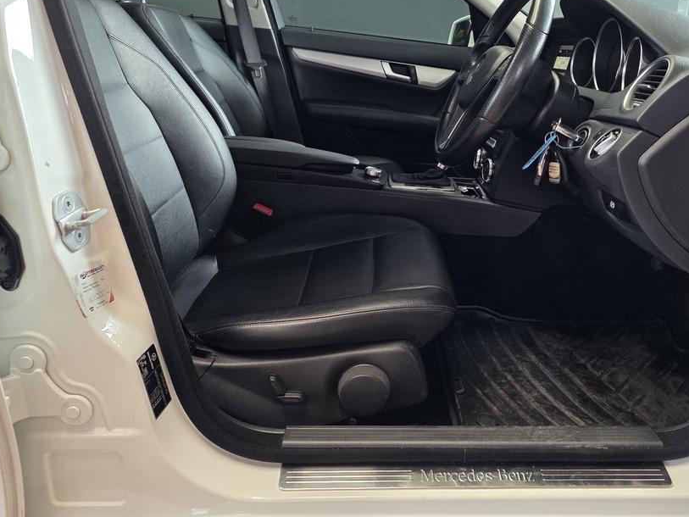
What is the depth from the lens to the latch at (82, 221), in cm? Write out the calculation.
Edge pixels: (100, 207), (72, 252)
Physical size across the line of sight ~ 5.7 cm
Size in the image = sqrt((100 - 72)**2 + (252 - 207)**2) = 53 px
Focal length ~ 580 px
Depth = focal length * physical size / size in the image = 580 * 5.7 / 53 = 62.4 cm
